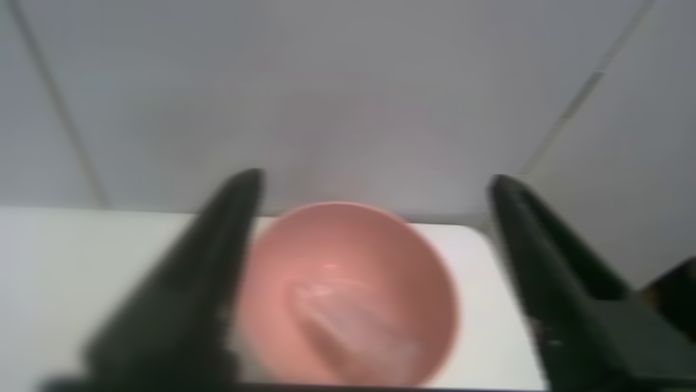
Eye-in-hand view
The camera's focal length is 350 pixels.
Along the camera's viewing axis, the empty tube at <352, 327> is 10.5 inches out.
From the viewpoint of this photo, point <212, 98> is 10.1 inches away.
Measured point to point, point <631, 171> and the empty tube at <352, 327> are 13.1 inches apart.
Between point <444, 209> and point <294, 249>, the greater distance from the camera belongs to point <444, 209>.
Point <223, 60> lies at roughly 9.3 inches from the camera.
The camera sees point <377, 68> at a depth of 10.0 inches.
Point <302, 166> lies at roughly 12.3 inches from the camera.
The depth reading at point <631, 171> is 14.3 inches.
